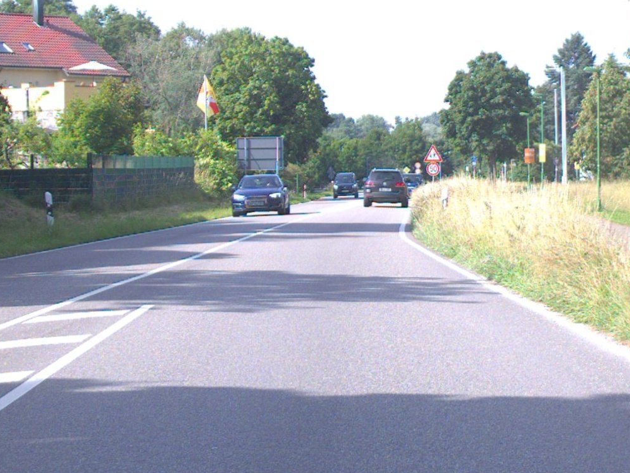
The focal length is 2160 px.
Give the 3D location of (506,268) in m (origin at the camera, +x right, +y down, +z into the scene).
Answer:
(2.58, 0.43, 29.09)

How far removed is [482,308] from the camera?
23182 millimetres

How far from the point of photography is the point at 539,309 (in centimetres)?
2303

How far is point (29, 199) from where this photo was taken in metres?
58.6

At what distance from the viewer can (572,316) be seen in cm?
2176

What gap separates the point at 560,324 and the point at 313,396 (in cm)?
705

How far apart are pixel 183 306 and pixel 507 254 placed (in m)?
9.66

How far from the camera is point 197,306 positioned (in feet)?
73.7

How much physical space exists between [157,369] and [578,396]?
10.8 feet

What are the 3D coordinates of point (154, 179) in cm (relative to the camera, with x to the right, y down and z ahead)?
(-529, -187, 7134)

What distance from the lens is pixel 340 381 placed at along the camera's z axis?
49.7 feet

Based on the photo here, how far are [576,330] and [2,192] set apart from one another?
1470 inches

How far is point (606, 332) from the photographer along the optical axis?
1988 centimetres

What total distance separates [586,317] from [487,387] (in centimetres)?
689

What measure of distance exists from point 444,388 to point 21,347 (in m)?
4.35

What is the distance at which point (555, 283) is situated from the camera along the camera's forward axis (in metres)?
24.9

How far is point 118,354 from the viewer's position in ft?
55.9

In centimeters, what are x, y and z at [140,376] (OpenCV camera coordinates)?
(-123, 98, 1533)
